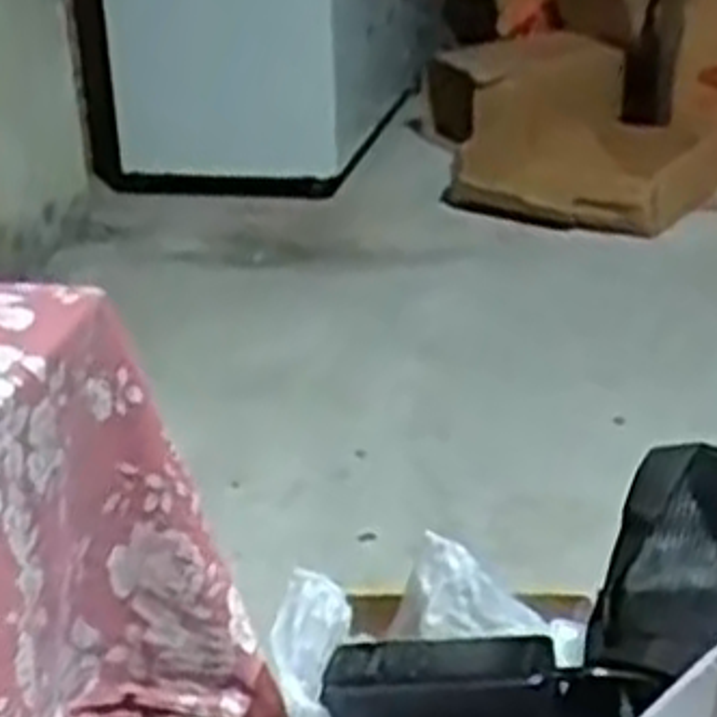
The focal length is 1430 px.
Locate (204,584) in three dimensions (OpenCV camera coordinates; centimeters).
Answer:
(-8.8, 12.9, 80.7)

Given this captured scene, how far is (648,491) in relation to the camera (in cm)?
82.5

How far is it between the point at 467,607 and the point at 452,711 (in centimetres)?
7.0

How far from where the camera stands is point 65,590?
78.2cm

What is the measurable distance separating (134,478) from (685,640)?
12.29 inches

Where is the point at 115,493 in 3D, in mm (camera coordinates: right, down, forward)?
(-136, 75, 788)

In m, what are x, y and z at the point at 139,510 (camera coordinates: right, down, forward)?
(-0.123, 0.086, 0.792)

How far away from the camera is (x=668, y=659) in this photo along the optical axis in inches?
29.37

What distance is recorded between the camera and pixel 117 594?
805 millimetres

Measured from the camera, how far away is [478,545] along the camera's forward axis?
211.5 centimetres

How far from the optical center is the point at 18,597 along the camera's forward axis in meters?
0.658

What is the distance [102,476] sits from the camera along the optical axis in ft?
2.567

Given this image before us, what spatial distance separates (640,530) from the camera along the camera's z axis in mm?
810

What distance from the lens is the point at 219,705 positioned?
82.9cm
